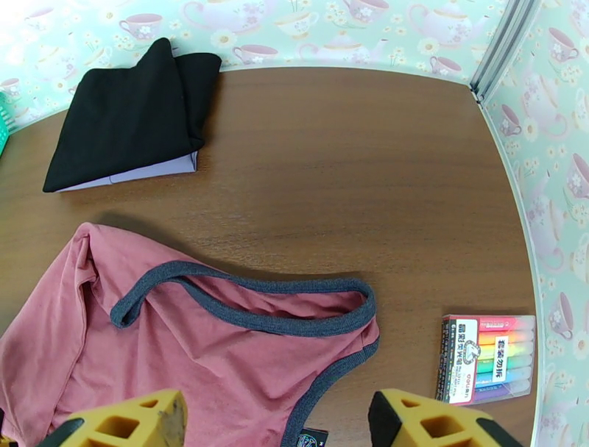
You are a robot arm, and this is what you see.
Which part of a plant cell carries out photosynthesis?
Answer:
The chloroplast
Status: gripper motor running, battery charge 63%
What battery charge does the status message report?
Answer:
The battery charge is reported as 63%.
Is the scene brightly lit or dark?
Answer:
The scene is brightly lit.
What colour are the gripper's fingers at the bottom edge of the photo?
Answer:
The gripper's fingers are yellow.
What's nearer the camera in this picture, the marker pack at (485, 359) or the lavender cloth at (147, 170)?
Answer:
The marker pack.
farther from camera: the black garment at (126, 110) or the point at (442, 62)?
Answer:
The point at (442, 62).
What's the camera's distance to the point at (515, 115)?
Answer:
35.9 cm.
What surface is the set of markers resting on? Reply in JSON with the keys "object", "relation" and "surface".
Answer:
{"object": "set of markers", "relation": "on", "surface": "wooden table"}
